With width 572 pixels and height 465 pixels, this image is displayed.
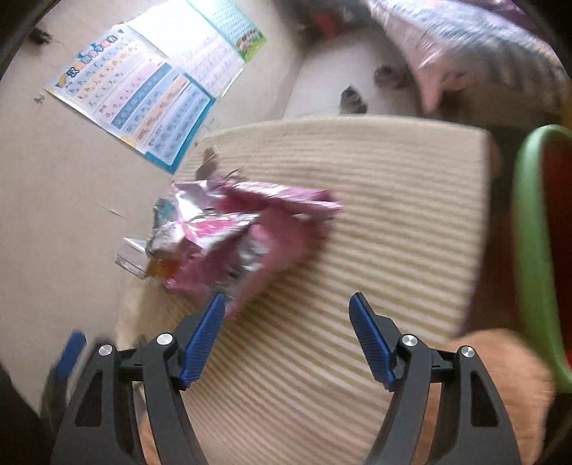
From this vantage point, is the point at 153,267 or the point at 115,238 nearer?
the point at 153,267

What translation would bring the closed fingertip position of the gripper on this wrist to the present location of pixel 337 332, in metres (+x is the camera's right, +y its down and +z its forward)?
(0.040, 0.037, 0.035)

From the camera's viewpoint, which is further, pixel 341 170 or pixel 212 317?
pixel 341 170

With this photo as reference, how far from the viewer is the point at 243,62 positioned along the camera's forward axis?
33.59 inches

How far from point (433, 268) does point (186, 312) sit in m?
0.29

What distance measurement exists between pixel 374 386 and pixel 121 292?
0.65 meters

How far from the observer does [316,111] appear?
39.35 inches

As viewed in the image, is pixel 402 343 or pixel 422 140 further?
pixel 422 140

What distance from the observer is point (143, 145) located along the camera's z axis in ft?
1.73

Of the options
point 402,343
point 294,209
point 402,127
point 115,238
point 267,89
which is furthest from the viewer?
point 267,89

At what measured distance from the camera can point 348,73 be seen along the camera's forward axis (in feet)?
3.31

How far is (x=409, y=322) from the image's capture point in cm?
13.7

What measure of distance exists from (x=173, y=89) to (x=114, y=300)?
732 mm

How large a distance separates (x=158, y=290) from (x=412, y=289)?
37.2 centimetres

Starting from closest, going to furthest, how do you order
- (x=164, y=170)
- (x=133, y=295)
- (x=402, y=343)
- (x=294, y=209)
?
(x=402, y=343) < (x=294, y=209) < (x=133, y=295) < (x=164, y=170)

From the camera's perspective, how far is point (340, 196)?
0.21m

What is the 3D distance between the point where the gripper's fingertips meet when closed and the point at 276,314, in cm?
7.8

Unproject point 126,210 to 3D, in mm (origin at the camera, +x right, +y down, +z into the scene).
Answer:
(-460, -89, 505)

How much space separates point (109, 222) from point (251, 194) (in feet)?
1.78

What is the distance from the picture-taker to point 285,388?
0.17 metres

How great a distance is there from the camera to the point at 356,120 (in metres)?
0.23

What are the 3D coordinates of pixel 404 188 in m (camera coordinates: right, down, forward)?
(0.107, -0.048, 0.176)

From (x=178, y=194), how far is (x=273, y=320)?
0.469 feet

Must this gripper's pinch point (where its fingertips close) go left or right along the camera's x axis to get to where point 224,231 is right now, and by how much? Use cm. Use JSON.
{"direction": "left", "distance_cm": 4.8}

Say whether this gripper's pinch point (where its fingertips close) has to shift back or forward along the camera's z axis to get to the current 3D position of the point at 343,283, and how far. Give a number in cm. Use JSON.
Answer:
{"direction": "forward", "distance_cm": 4.8}

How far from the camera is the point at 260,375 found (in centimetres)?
18.2

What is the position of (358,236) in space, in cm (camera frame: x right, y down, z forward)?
(6.2, -0.4, 18.5)
